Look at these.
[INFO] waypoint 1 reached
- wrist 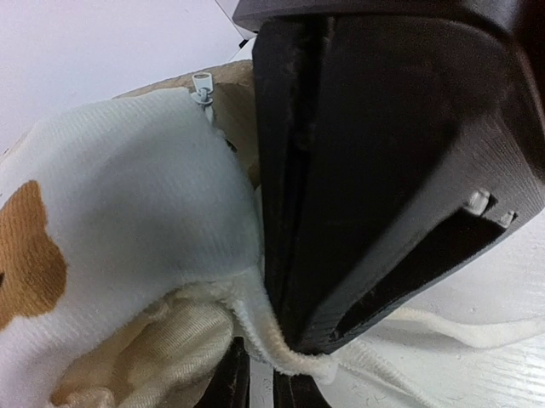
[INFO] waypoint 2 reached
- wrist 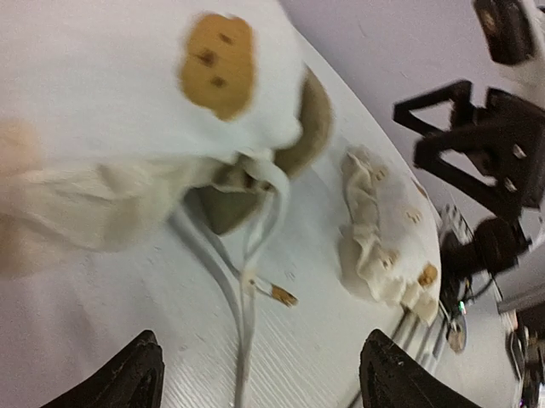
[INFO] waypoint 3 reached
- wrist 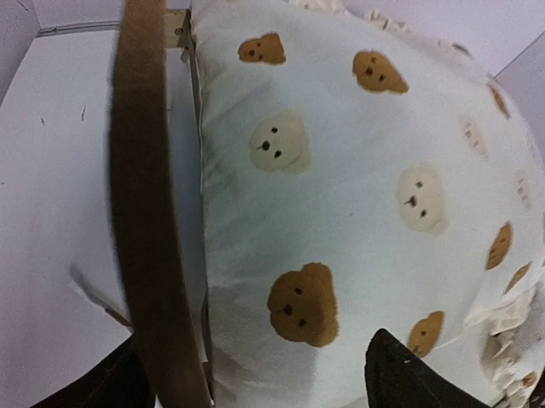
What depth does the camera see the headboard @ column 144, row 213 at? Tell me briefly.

The headboard @ column 144, row 213 sits 5.1 centimeters from the camera.

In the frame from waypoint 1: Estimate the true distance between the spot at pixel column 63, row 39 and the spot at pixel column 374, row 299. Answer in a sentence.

The distance from the spot at pixel column 63, row 39 to the spot at pixel column 374, row 299 is 64.5 centimeters.

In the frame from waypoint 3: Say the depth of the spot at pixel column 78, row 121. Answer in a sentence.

The spot at pixel column 78, row 121 lies at roughly 31.1 centimeters from the camera.

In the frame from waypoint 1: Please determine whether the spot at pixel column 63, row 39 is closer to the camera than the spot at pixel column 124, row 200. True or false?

False

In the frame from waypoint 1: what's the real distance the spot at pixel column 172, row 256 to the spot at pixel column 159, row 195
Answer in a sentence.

Measured in 3D, the distance from the spot at pixel column 172, row 256 to the spot at pixel column 159, row 195 is 1.4 centimeters.

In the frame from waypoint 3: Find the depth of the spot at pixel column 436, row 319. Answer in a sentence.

The distance between the lens and the spot at pixel column 436, row 319 is 13.4 centimeters.

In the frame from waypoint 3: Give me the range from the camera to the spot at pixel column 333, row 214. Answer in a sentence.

The distance between the camera and the spot at pixel column 333, row 214 comes out to 13.5 centimeters.

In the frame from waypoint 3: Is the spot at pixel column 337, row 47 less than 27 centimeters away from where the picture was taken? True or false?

True

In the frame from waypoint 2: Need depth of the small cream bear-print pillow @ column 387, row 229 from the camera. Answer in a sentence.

The camera depth at the small cream bear-print pillow @ column 387, row 229 is 32.2 centimeters.

